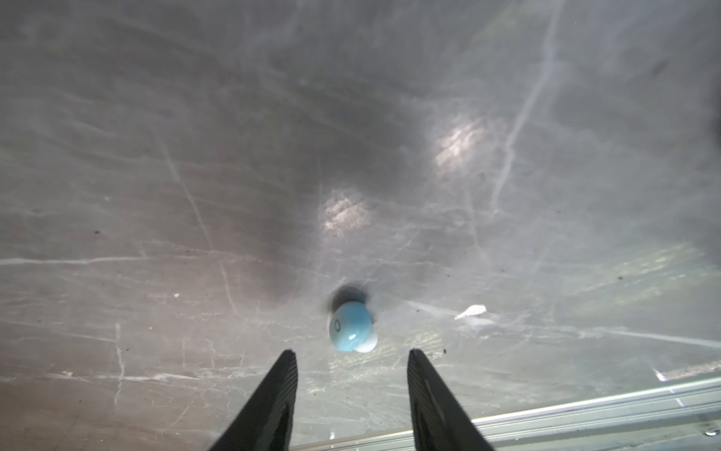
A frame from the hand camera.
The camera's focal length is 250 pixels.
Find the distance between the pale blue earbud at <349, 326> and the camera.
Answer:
roughly 10.0 centimetres
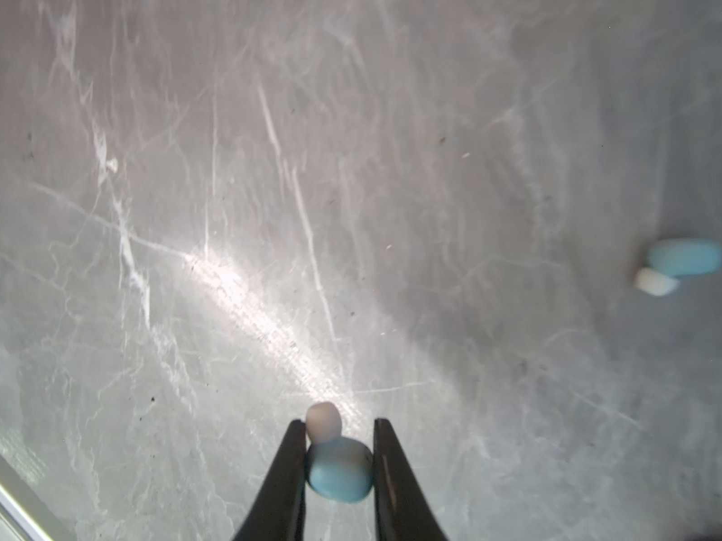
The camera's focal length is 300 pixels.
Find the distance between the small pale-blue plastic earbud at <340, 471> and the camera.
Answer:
roughly 8.8 centimetres
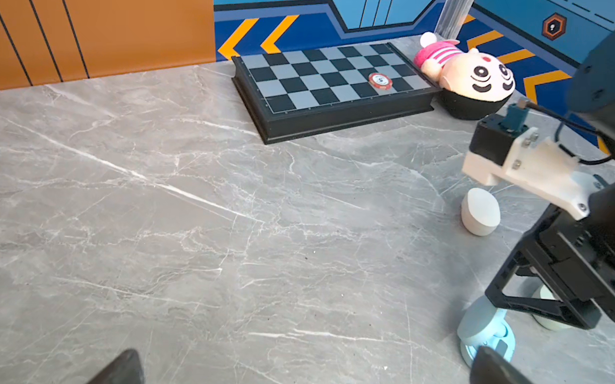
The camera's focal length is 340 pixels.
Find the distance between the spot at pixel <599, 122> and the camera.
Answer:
roughly 17.3 centimetres
